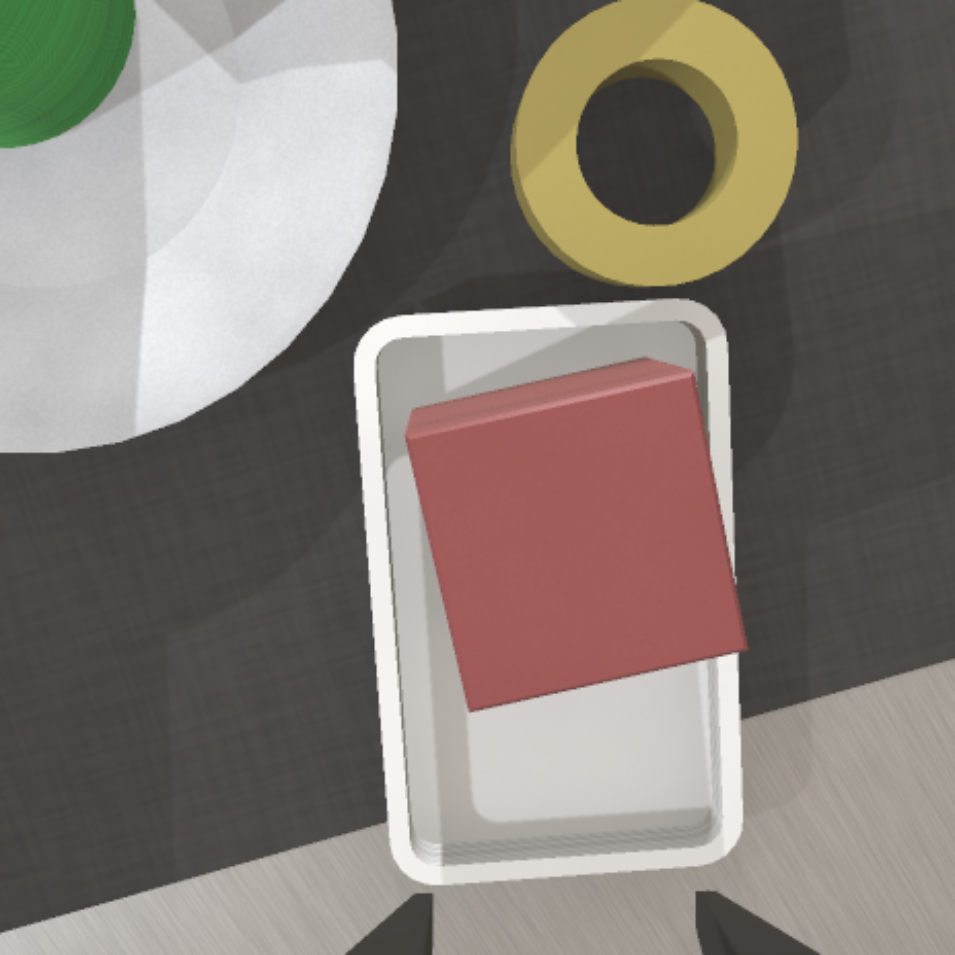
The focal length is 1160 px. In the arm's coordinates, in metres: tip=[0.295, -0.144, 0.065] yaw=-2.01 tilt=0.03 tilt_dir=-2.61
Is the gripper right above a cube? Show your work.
Cube: pixel (575, 529)
Where the gripper would land: (510, 635)
Error right in the image ≈ 0.008 m
Error up in the image ≈ 0.034 m
Image right, in the arm's axes = (cos(yaw), sin(yaw)) = (cos(-2.01), sin(-2.01)) = (-0.425, -0.905)
Image up, in the arm's axes = (-sin(yaw), cos(yaw)) = (0.905, -0.425)
Move = error right × image right + error up × image up = 0.008 × (-0.425, -0.905) + 0.034 × (0.905, -0.425) = (0.027, -0.022) m
New position = tip + move = (0.295, -0.144) + (0.027, -0.022) = (0.322, -0.166) m
Length of the move = √(0.027² + (-0.022)²) = 0.035 m
Lined up (within 0.02 m)? 0.035 ≥ 0.02, so no
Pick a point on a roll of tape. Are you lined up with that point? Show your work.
Roll of tape: pixel (729, 105)
Where the gripper would land: (510, 635)
Error right in the image ≈ 0.043 m
Error up in the image ≈ 0.112 m
Image right, in the arm's axes = (cos(yaw), sin(yaw)) = (cos(-2.01), sin(-2.01)) = (-0.425, -0.905)
Image up, in the arm's axes = (-sin(yaw), cos(yaw)) = (0.905, -0.425)
Move = error right × image right + error up × image up = 0.043 × (-0.425, -0.905) + 0.112 × (0.905, -0.425) = (0.083, -0.087) m
New position = tip + move = (0.295, -0.144) + (0.083, -0.087) = (0.378, -0.231) m
Length of the move = √(0.083² + (-0.087)²) = 0.120 m
Lined up (within 0.02 m)? 0.120 ≥ 0.02, so no
